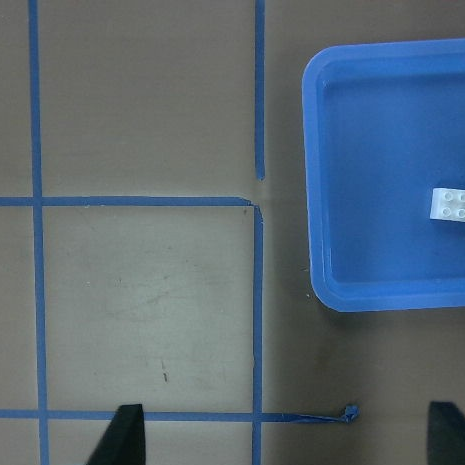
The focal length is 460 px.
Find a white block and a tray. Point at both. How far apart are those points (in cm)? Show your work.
White block: pixel (455, 205), depth: about 47.5 cm
Tray: pixel (406, 119), depth: about 48.8 cm
Offset in the image plane: about 10.3 cm
Depth offset = 48.8 - 47.5 = 1.3 cm
Total distance = sqrt(offset in the image plane^2 + depth offset^2) = sqrt(10.3^2 + 1.3^2) = 10.4 cm
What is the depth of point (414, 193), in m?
0.494
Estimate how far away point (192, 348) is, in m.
0.515
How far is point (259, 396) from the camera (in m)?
0.517
